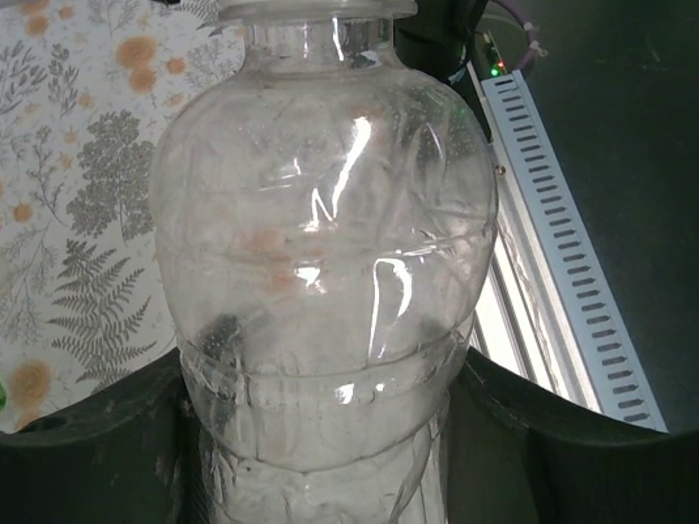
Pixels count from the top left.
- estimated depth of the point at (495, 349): 418 mm.
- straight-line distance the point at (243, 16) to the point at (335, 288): 41 mm.
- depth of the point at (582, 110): 487 mm.
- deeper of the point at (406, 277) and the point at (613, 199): The point at (613, 199).
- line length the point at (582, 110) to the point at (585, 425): 482 mm.
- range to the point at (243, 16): 72 mm.
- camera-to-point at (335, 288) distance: 70 mm.
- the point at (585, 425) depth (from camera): 74 mm.
